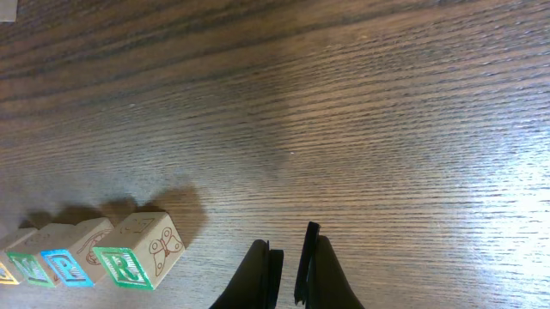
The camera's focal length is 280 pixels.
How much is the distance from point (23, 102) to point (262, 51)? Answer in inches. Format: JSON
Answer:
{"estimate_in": 6.0}
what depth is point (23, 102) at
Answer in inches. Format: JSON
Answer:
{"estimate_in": 6.4}
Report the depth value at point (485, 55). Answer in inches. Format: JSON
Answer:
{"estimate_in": 3.4}
